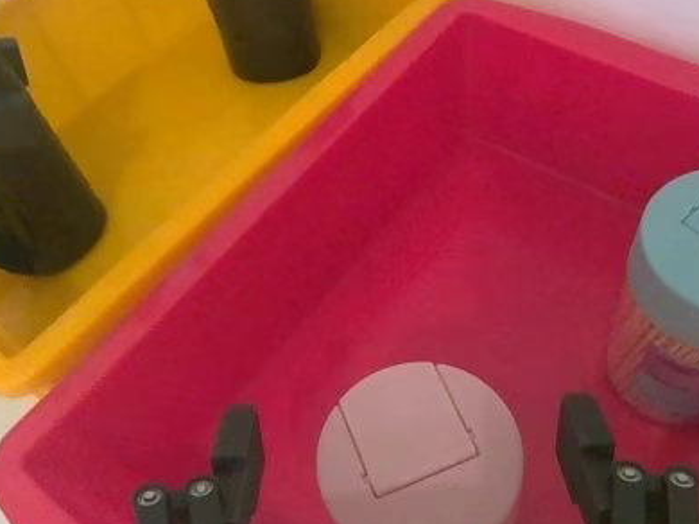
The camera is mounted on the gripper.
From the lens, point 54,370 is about 0.214 metres away.
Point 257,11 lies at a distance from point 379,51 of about 0.085 metres.
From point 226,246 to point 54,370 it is 0.063 metres.
